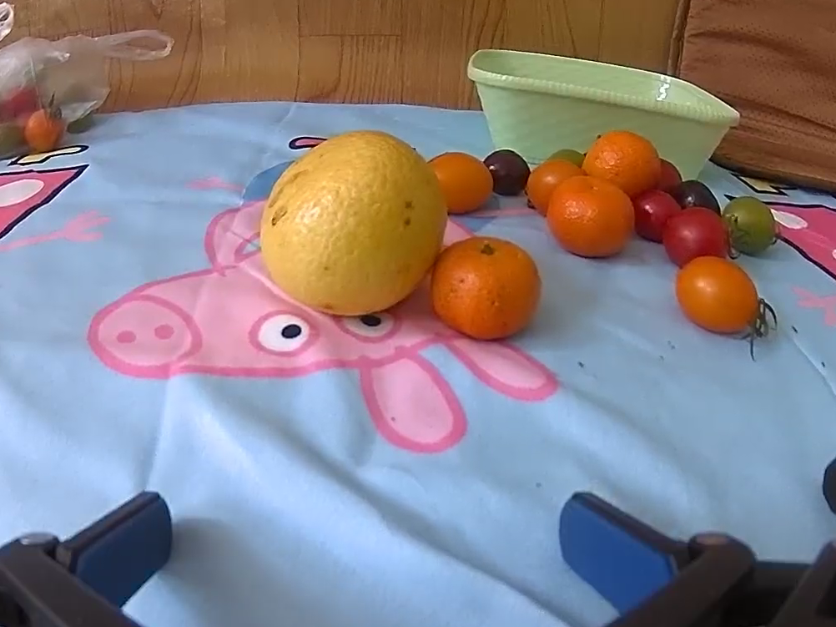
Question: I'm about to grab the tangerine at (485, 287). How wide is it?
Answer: 3.6 cm

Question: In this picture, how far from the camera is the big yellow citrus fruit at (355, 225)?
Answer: 18.2 cm

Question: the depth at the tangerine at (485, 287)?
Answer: 19.3 cm

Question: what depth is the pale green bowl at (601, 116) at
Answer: 31.3 cm

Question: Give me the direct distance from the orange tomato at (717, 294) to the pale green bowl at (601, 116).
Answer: 15.5 cm

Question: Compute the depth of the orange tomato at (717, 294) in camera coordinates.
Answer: 20.3 cm

